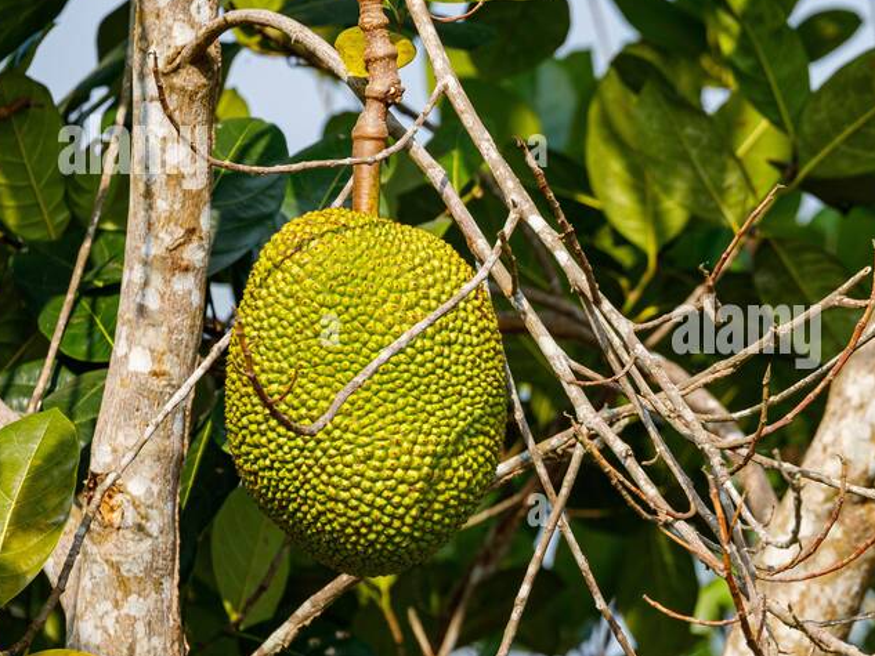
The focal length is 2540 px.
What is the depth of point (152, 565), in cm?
185.2
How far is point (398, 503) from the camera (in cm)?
174.2
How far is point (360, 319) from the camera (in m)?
1.720
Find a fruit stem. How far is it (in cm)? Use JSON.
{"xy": [375, 80], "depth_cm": 175.2}
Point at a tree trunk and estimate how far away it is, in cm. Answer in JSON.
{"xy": [161, 339], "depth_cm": 186.0}
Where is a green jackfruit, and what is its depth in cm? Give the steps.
Position in the image: (389, 417)
Endpoints: (343, 209), (386, 572)
Size in the image = √((386 − 343)² + (572 − 209)²) = 366 px
Real size ≈ 25.0 cm
Distance from the camera = focal length × real size ÷ size in the image = 2540 × 25.0 ÷ 366 = 173.5 cm
